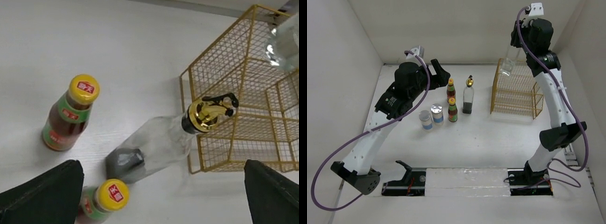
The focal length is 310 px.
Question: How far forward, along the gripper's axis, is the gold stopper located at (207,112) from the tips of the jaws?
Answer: 13 cm

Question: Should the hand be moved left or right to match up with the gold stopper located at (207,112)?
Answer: right

